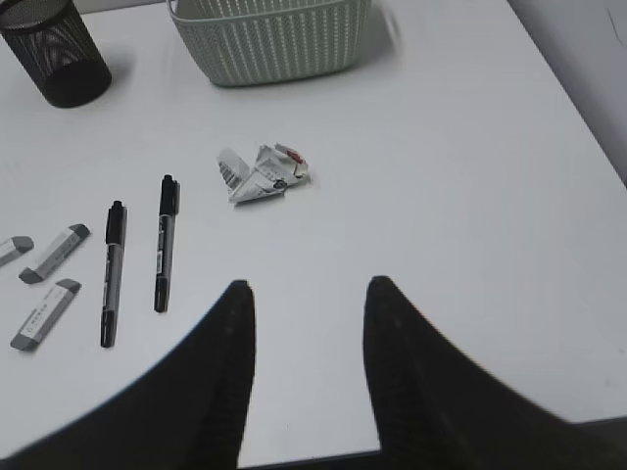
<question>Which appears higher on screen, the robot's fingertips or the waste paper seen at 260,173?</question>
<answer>the waste paper seen at 260,173</answer>
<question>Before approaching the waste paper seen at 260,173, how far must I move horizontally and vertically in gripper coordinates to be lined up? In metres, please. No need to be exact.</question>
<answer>0.04 m left and 0.07 m down</answer>
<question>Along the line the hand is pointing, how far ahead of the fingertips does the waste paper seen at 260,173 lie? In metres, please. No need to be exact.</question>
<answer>0.31 m</answer>
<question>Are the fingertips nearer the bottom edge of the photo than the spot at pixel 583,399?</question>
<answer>no</answer>
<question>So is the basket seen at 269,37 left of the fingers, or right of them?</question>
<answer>left</answer>
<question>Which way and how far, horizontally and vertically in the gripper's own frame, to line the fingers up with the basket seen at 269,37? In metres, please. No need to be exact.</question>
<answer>0.03 m left and 0.04 m up</answer>
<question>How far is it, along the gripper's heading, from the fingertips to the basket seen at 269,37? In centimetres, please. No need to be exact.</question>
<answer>40 cm</answer>
